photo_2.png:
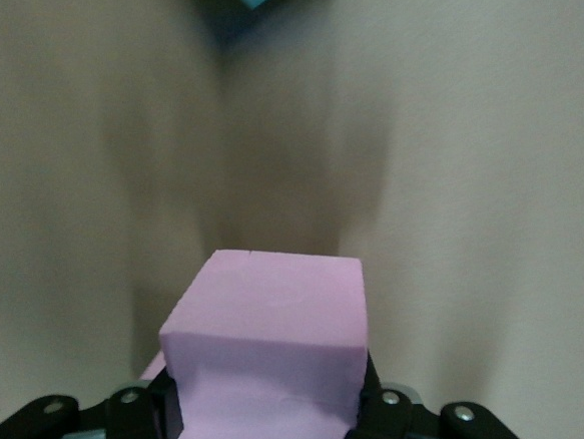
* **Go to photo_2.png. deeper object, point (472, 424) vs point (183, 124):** point (183, 124)
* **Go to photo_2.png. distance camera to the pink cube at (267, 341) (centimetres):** 11.5
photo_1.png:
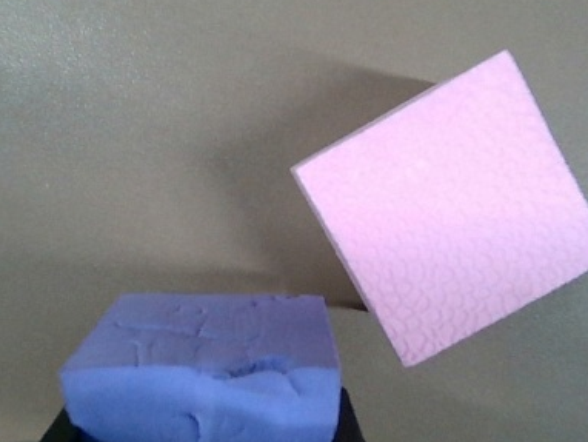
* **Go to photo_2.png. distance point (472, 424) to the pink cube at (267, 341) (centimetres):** 5.9
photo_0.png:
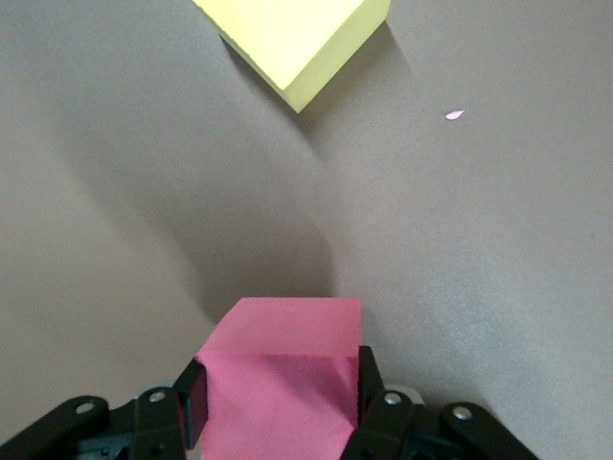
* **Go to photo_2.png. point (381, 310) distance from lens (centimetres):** 22.0
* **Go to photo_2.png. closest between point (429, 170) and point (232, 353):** point (232, 353)
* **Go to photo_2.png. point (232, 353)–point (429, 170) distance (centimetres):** 13.5
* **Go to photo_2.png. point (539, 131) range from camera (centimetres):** 18.5
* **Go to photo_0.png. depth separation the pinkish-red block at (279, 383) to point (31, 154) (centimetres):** 9.1
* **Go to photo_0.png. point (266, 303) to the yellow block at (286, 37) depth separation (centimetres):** 3.5
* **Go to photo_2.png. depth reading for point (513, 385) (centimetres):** 22.3
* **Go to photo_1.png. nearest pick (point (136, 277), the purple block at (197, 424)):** purple block at (197, 424)
